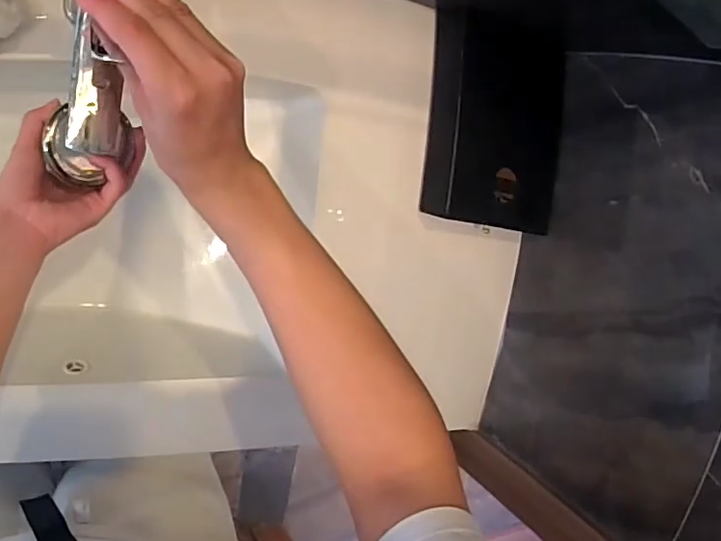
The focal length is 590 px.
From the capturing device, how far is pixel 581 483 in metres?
0.655

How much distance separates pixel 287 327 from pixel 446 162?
0.334 meters

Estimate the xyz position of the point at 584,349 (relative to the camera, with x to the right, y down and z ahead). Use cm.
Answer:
(28.1, 8.1, 69.0)

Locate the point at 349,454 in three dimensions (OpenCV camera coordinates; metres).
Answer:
(-0.005, 0.123, 0.388)

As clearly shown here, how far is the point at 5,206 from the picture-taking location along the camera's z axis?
37.7 cm

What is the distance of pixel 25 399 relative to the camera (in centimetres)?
50.4

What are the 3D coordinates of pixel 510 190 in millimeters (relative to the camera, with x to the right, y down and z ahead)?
(185, -99, 699)

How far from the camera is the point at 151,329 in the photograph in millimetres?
641

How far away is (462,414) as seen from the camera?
32.55 inches

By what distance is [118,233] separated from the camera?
0.655 m

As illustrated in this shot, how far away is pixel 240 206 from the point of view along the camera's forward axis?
387mm

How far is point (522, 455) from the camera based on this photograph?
2.459 ft

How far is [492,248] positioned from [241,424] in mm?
397

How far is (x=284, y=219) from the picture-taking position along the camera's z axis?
1.322ft
